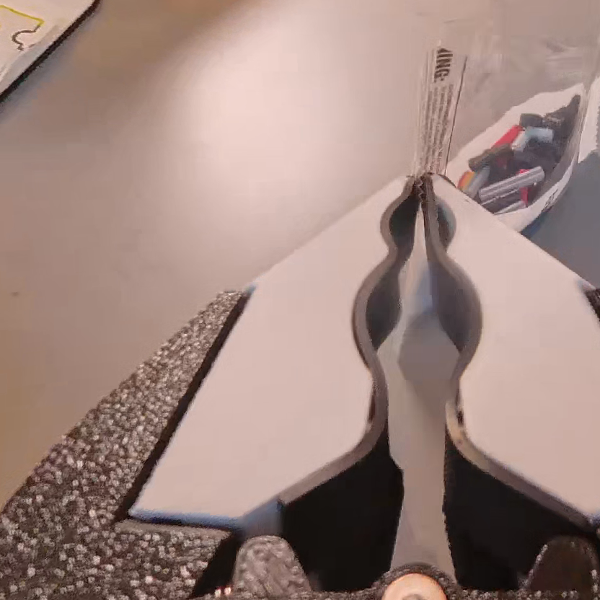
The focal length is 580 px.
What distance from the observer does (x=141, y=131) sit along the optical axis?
0.26m

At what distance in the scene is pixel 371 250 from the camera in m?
0.10

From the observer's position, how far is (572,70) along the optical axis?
0.452 ft

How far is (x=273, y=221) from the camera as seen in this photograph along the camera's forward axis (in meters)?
0.23

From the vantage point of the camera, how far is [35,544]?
0.07 m

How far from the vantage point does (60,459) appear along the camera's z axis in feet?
0.27
